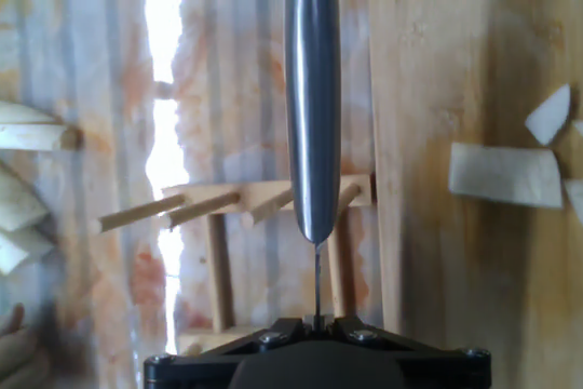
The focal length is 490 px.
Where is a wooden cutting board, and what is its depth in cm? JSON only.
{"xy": [536, 290], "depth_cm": 31.4}
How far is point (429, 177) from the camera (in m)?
0.32
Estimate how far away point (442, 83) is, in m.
0.31
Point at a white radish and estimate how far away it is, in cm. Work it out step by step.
Position in the image: (545, 120)
Opposite edges: (543, 102), (564, 124)
Apparent size = √((564 − 543)² + (124 − 102)²) = 30 px
Real size ≈ 1.8 cm
Distance = focal length × real size ÷ apparent size = 490 × 1.8 ÷ 30 = 29.4 cm
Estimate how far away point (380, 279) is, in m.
0.35
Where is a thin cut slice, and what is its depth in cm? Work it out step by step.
Position in the image: (504, 174)
Opposite edges: (504, 201), (508, 148)
Apparent size = √((508 − 504)² + (201 − 148)²) = 53 px
Real size ≈ 3.3 cm
Distance = focal length × real size ÷ apparent size = 490 × 3.3 ÷ 53 = 30.5 cm
